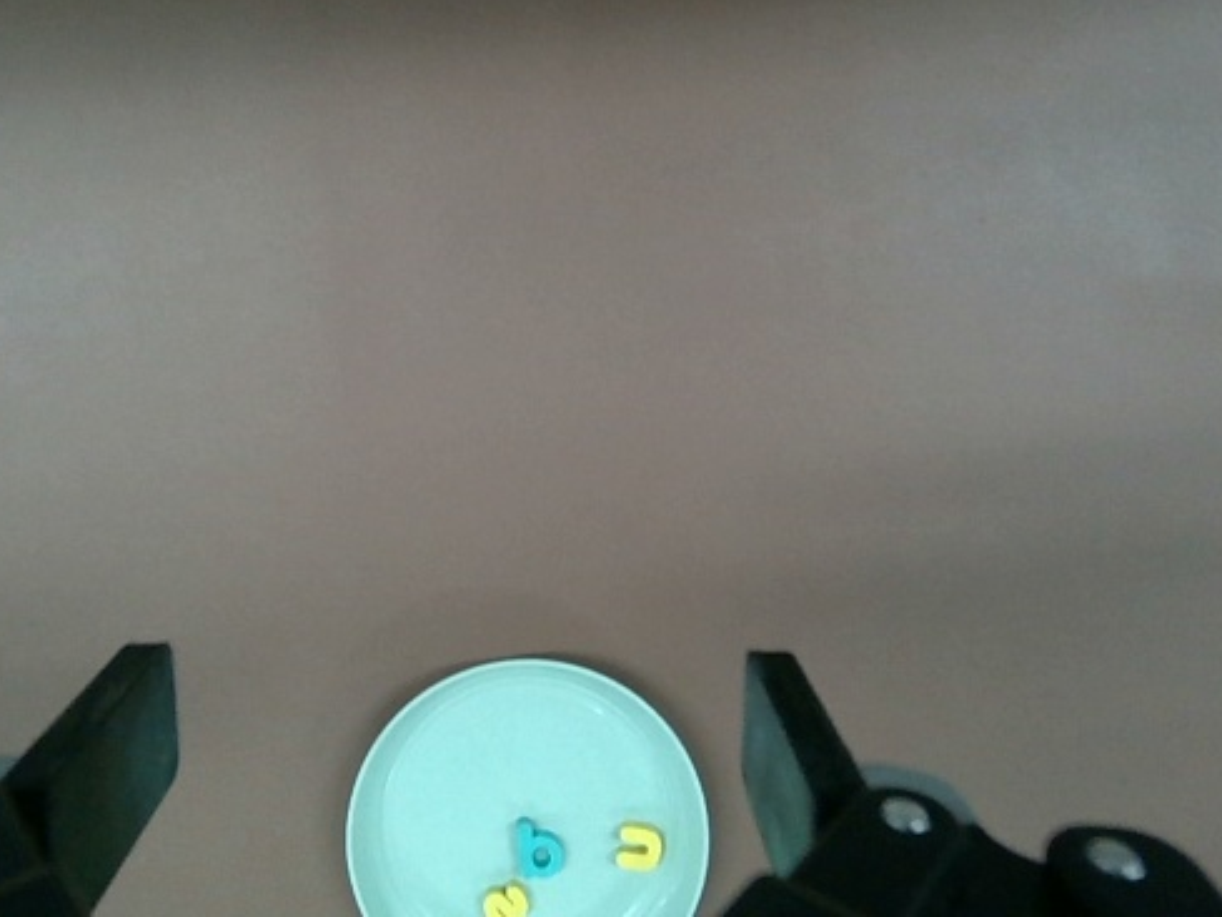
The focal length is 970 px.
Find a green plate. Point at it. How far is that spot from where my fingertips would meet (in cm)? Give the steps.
Where the fingertips would meet: pixel (467, 672), depth: about 16.4 cm
Green plate: pixel (502, 790), depth: about 54.8 cm
Forward = object depth - fingertip depth = 54.8 - 16.4 = 38.4 cm
Right of the fingertips: about -0.6 cm
Down from the fingertips: about 20.7 cm
Straight-line distance = sqrt(forward^2 + right^2 + down^2) = sqrt(38.4^2 + (-0.6)^2 + 20.7^2) = 43.6 cm
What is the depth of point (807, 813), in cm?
11.5
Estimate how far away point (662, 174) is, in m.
0.556
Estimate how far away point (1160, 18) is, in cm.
55.7
